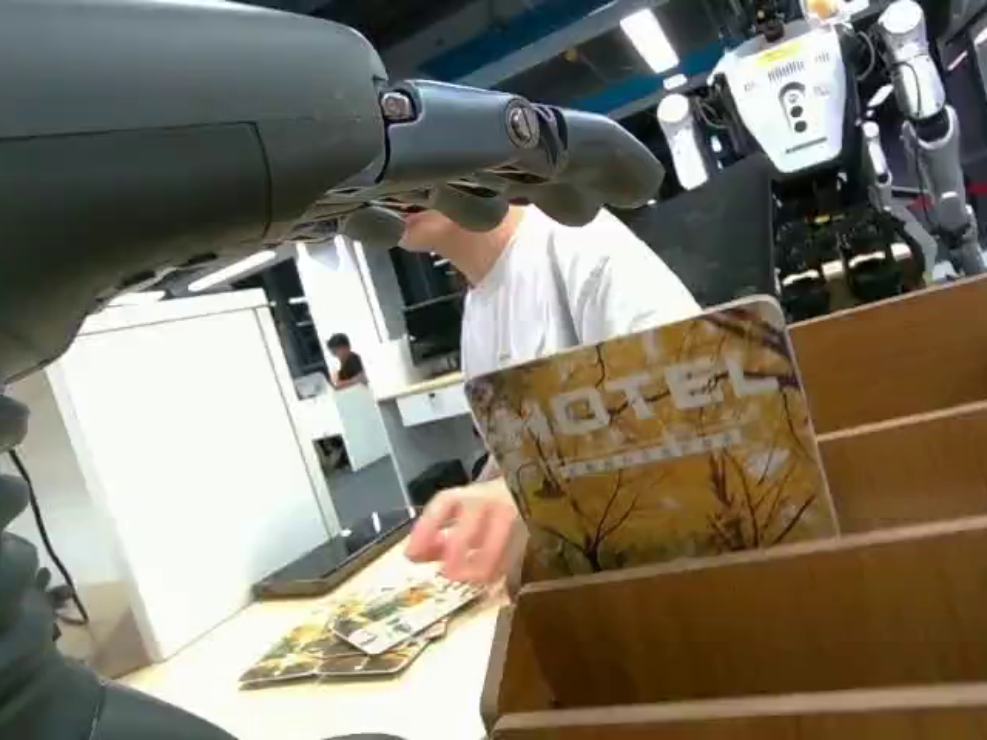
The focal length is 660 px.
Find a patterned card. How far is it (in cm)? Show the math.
Location: (619, 432)
Edges: (514, 491), (807, 412)
Size in the image = √((807 - 514)² + (491 - 412)²) = 303 px
True size ≈ 4.7 cm
Depth = focal length × true size / size in the image = 660 × 4.7 / 303 = 10.2 cm
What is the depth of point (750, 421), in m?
0.096
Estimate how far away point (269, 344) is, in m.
0.605
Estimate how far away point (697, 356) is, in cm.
9.3
